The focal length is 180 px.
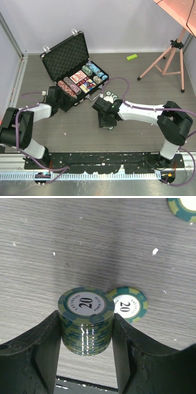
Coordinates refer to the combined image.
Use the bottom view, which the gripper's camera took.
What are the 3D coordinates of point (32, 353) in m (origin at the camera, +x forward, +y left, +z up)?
(0.068, 0.026, -0.022)

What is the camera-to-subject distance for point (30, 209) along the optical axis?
0.423 feet

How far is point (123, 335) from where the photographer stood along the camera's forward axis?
3.71 inches

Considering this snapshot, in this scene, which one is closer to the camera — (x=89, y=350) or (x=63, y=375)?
(x=89, y=350)

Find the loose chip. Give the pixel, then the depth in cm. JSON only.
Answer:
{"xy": [127, 305], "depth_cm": 16.2}

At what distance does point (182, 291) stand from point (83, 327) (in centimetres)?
9.3

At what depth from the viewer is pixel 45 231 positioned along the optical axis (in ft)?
0.448

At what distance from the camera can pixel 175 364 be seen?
4.5cm

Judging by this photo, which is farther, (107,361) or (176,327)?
(107,361)

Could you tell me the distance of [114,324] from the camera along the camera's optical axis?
126 millimetres

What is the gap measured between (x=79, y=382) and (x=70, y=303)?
0.162 metres

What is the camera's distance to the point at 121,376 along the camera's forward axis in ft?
0.322

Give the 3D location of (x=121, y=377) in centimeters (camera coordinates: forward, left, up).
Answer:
(9.8, -1.3, -4.5)

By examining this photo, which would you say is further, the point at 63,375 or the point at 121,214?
the point at 63,375

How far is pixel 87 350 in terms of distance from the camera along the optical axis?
0.421 ft

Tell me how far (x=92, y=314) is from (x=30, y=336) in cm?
4.5

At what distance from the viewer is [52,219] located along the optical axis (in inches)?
5.16

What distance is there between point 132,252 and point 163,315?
0.225 ft
